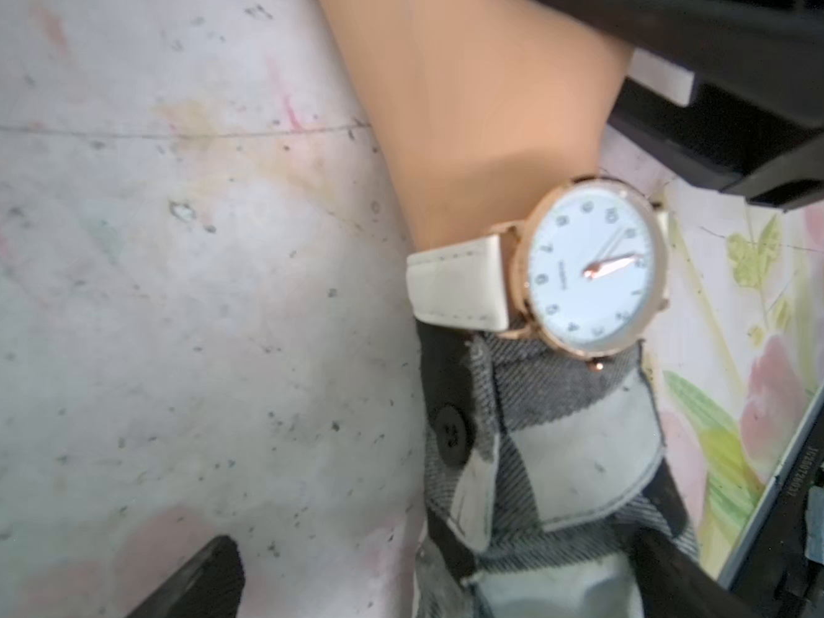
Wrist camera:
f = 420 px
> From the viewpoint of someone looking back toward the camera, is the watch on their right or left?
left
> Would pulling the watch to the right bring it closer to the centre of the photo?
no
